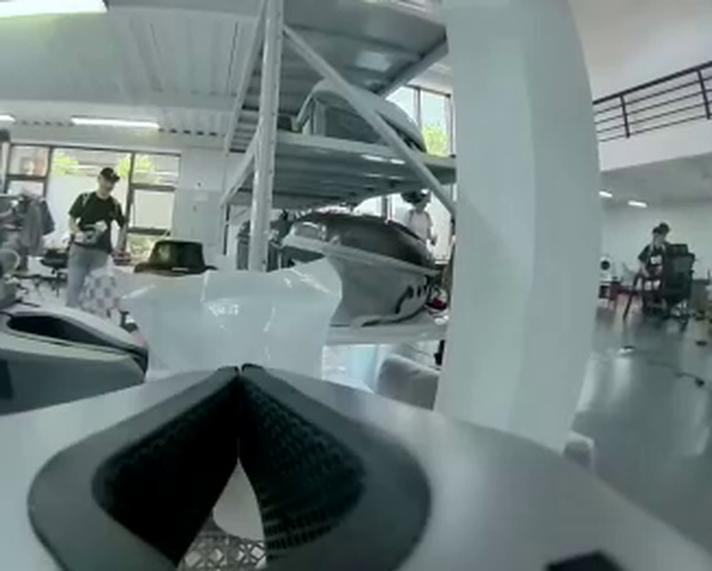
Is the gap between the camera and the white pillar at (517, 162) smaller than 3.2 feet? Yes or no?
yes
The spot at pixel (349, 11) and the white pillar at (517, 162): distance? Report lengths in feet.
2.0
Please tell me the depth of the spot at pixel (369, 55) as seen from the camera. Report lengths in feet.
3.3
Give the depth of the spot at pixel (153, 212) relative to the camera. Report lengths in feet.
11.6
